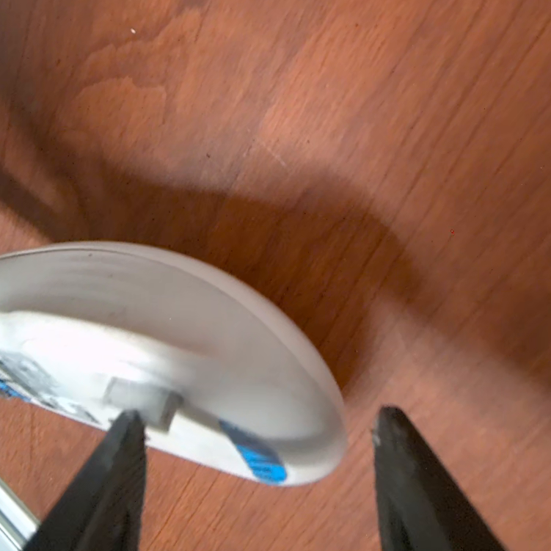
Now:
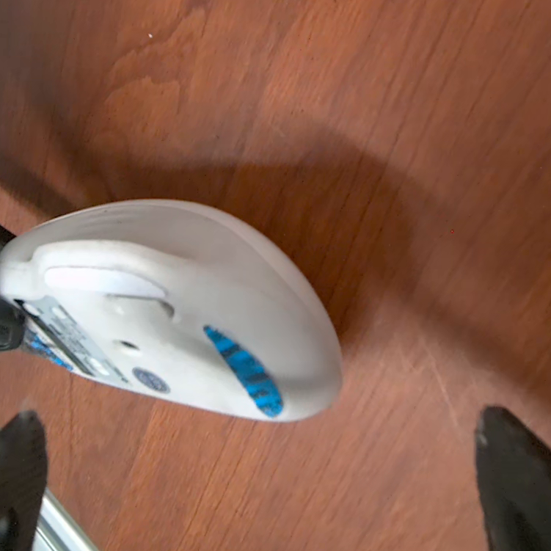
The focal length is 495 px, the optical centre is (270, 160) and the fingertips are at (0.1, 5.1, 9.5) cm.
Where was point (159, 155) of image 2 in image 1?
[139, 165]
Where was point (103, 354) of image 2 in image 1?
[75, 401]
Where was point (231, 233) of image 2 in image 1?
[234, 302]
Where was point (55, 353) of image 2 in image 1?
[13, 387]
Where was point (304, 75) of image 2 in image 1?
[313, 103]
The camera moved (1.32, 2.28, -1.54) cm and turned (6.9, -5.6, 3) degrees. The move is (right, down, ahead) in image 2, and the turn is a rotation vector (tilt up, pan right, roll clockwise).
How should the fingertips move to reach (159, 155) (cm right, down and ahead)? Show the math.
In image 1: (139, 165)
Lens distortion: small
Corrected for the turn = (139, 165) rotated by (-6.9, 5.6, -3) degrees = (191, 230)
Parallax in y = 230 - 155 = 75 px
Pixels from centre = 230 - 160 = 70 px
Depth = (focal length × move down - pixels from centre × move ahead) / parallax = (495 × 2.28 - 70 × (-1.54)) / 75 = (1128.6 - (-107.8)) / 75 = 1236.4 / 75 = 16.5 cm
Right of the camera = (x - centre x) × depth / focal length = (159 - 270) × 16.5 / 495 = -3.7 cm
Down from the camera = (y - centre y) × depth / focal length = (155 - 160) × 16.5 / 495 = -0.2 cm
Offset = (right, down, depth) - fingertips = (-3.7, -0.2, 16.5) - (0.1, 5.1, 9.5) = (-3.8, -5.3, 7.0) cm
Is that point where the fingertips would close? no
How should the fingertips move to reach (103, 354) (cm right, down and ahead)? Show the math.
In image 1: (75, 401)
Lens distortion: small
Corrected for the turn = (75, 401) rotated by (-6.9, 5.6, -3) degrees = (132, 479)
Parallax in y = 479 - 354 = 125 px
Pixels from centre = 479 - 160 = 319 px
Depth = (focal length × move down - pixels from centre × move ahead) / parallax = (495 × 2.28 - 319 × (-1.54)) / 125 = (1128.6 - (-491.26)) / 125 = 1619.86 / 125 = 13.0 cm
Right of the camera ≈ -4.4 cm
Down from the camera ≈ 4.8 cm
Offset = (right, down, depth) - fingertips = (-4.4, 4.8, 13.0) - (0.1, 5.1, 9.5) = (-4.5, -0.3, 3.5) cm
Is that point where the fingertips would close? no
